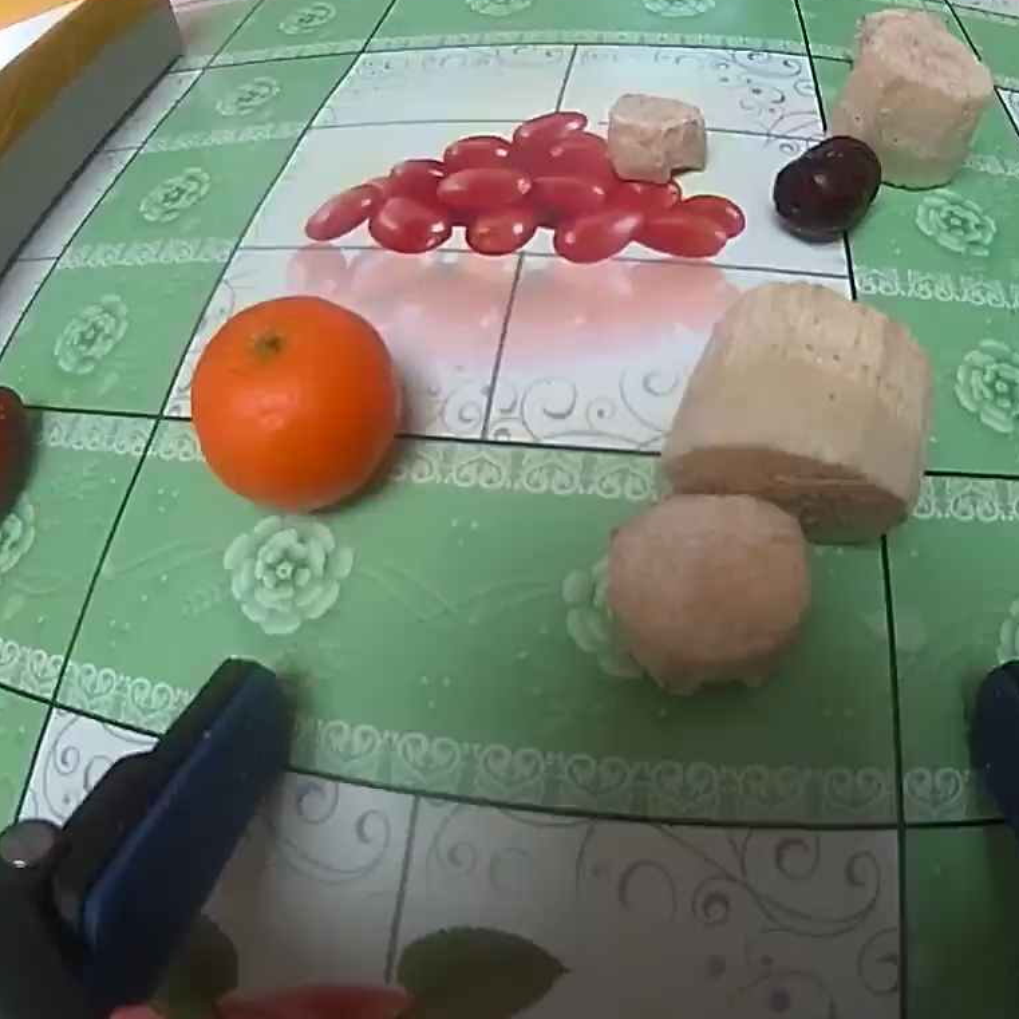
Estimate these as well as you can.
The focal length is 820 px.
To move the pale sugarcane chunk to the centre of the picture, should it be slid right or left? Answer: left
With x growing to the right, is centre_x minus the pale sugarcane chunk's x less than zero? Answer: yes
